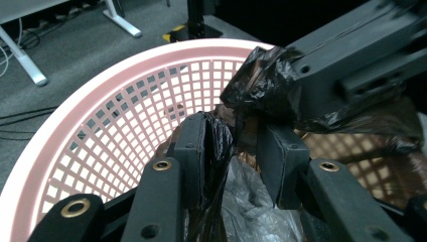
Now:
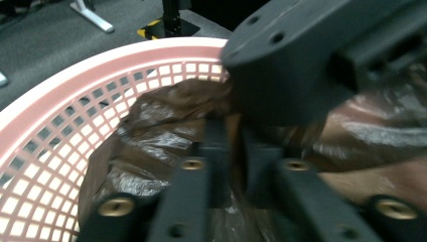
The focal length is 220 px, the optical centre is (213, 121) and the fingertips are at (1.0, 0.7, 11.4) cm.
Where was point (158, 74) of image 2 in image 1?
[189, 70]
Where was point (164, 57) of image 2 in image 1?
[195, 56]
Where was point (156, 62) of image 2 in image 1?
[188, 59]
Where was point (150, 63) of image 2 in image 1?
[183, 60]
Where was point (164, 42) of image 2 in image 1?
[195, 43]
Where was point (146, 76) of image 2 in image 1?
[180, 71]
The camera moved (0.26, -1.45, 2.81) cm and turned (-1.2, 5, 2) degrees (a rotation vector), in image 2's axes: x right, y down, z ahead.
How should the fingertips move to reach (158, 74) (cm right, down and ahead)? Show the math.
In image 1: (189, 70)
Lens distortion: small
With the camera's turn undone = (189, 70) rotated by (1.2, -5, -2) degrees = (167, 66)
Disparity in x = 167 − 158 = 9 px, too small to triangulate
Depth by eye ≈ 20.2 cm
Right of the camera = (x − centre x) × depth ÷ focal length = (158 − 213) × 20.2 ÷ 220 = -5.0 cm
Down from the camera = (y − centre y) × depth ÷ focal length = (74 − 121) × 20.2 ÷ 220 = -4.3 cm
From the fingertips = (right, down, depth) − fingertips = (-5.0, -4.3, 20.2) − (1.0, 0.7, 11.4) = (-6.0, -5.0, 8.8) cm
Is that point where the fingertips would close? no
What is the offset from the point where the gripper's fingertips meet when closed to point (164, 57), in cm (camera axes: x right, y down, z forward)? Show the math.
In image 1: (195, 56)
Lens distortion: small
With the camera's turn undone = (195, 56) rotated by (1.2, -5, -2) degrees = (173, 51)
Disparity in x = 173 − 164 = 9 px, too small to triangulate
Depth by eye ≈ 19.4 cm
Right of the camera = (x − centre x) × depth ÷ focal length = (164 − 213) × 19.4 ÷ 220 = -4.3 cm
Down from the camera = (y − centre y) × depth ÷ focal length = (57 − 121) × 19.4 ÷ 220 = -5.6 cm
From the fingertips = (right, down, depth) − fingertips = (-4.3, -5.6, 19.4) − (1.0, 0.7, 11.4) = (-5.3, -6.3, 8.0) cm
Is that point where the fingertips would close? no
